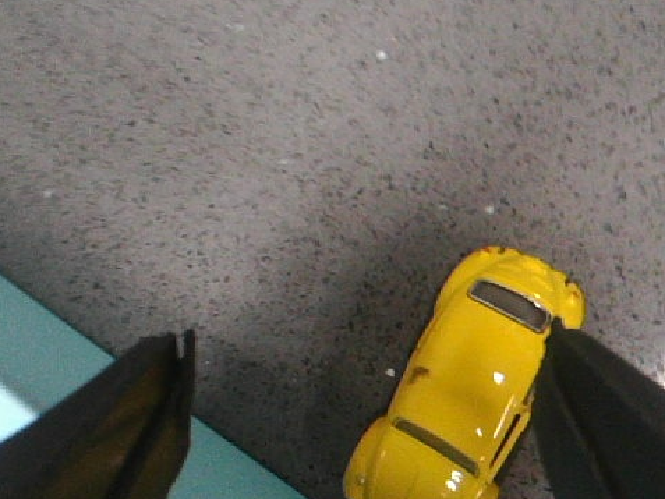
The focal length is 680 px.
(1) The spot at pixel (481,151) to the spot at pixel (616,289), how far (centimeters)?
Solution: That's roughly 7.2 cm.
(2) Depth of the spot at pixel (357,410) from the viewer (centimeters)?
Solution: Close to 26.2 cm.
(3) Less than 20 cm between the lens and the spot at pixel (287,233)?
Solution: no
